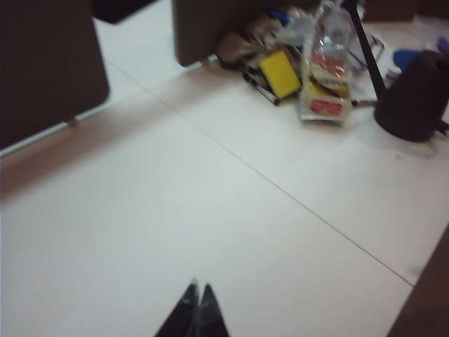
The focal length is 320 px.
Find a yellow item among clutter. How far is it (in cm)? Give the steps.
Pixel: (276, 68)
Endpoints: (269, 55), (290, 93)
Size in the image = √((290 - 269)² + (93 - 55)²) = 43 px
Real size ≈ 11.0 cm
Depth = focal length × real size / size in the image = 320 × 11.0 / 43 = 81.9 cm
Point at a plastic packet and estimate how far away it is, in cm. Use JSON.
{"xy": [325, 98], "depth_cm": 73.6}
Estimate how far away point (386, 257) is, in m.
0.553
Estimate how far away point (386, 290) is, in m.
0.513
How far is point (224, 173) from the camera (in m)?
0.647
